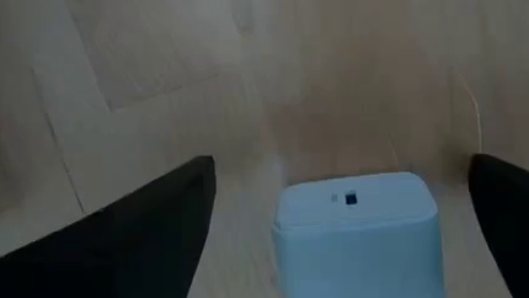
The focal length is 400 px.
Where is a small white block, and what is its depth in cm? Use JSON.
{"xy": [361, 244], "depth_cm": 8.4}
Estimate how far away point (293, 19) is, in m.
0.107
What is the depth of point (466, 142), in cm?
11.1
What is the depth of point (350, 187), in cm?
10.0
